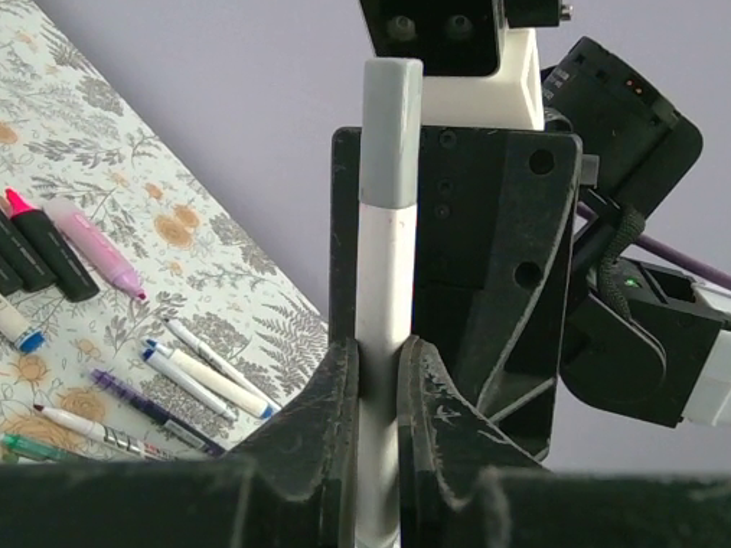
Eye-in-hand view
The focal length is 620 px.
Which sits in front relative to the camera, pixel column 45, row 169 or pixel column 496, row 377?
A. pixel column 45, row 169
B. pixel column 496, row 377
B. pixel column 496, row 377
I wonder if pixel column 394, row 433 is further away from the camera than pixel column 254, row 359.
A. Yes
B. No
B. No
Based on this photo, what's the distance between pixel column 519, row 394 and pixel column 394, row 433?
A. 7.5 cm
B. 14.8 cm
A. 7.5 cm
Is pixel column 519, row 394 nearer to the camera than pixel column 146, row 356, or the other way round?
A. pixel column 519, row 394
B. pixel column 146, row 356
A. pixel column 519, row 394
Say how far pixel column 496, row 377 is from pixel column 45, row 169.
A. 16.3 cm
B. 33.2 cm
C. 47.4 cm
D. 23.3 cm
C. 47.4 cm
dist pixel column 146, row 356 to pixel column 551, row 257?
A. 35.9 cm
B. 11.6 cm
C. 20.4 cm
A. 35.9 cm
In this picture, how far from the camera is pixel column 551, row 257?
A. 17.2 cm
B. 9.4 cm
A. 17.2 cm
